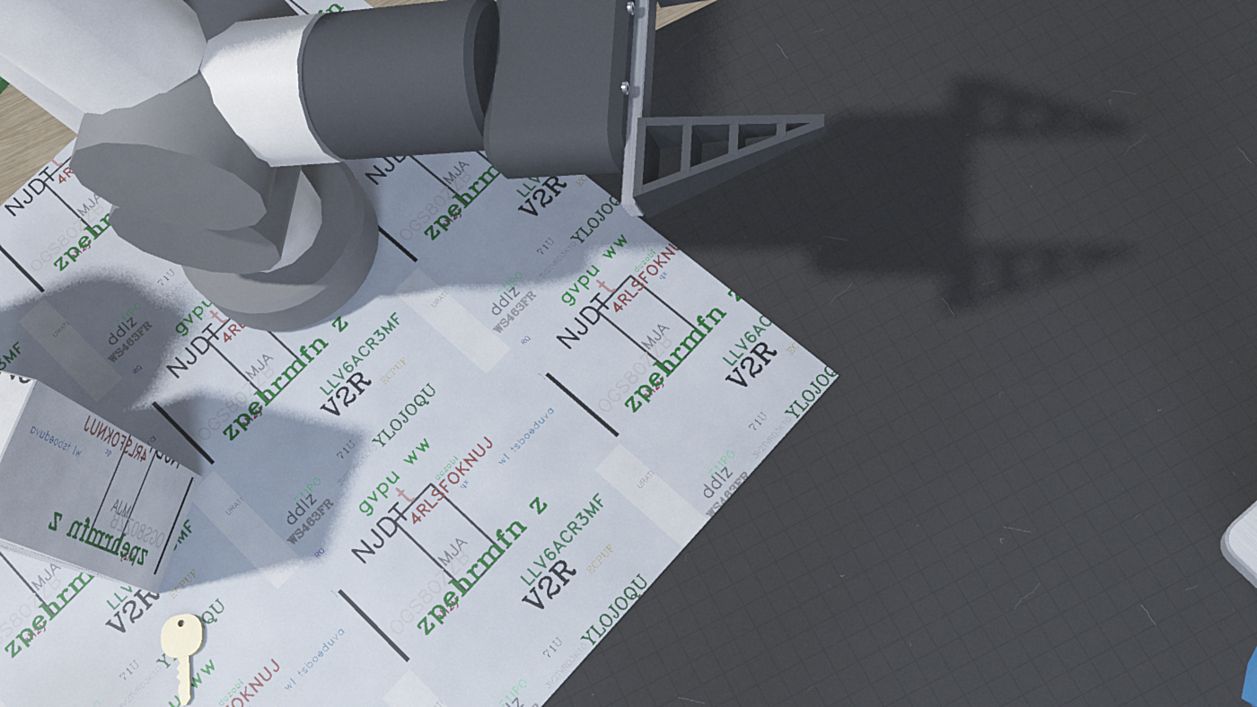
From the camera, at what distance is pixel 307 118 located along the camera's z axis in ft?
1.69

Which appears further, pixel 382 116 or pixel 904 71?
pixel 904 71

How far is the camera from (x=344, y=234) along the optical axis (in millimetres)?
689

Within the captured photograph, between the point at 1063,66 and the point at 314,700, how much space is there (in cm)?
52.8

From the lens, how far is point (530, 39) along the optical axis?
1.639 feet

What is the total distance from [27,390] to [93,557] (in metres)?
0.11

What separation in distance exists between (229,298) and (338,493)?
120 mm

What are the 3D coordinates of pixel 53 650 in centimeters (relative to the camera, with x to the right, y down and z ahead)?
(-29.9, 15.5, 66.5)

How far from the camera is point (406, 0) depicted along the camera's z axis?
1.90 meters

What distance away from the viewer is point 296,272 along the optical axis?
685 mm

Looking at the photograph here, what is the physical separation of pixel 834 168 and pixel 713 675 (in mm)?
284

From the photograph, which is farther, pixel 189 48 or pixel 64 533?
pixel 64 533

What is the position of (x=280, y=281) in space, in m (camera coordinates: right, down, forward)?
(-0.186, -0.039, 0.684)

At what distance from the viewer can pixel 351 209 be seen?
69.4cm

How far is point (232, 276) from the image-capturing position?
68.8 cm

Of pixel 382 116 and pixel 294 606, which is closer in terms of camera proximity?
pixel 382 116

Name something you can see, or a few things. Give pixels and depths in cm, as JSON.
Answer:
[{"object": "key", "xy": [183, 648], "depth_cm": 65.4}]

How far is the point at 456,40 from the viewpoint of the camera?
0.49 metres
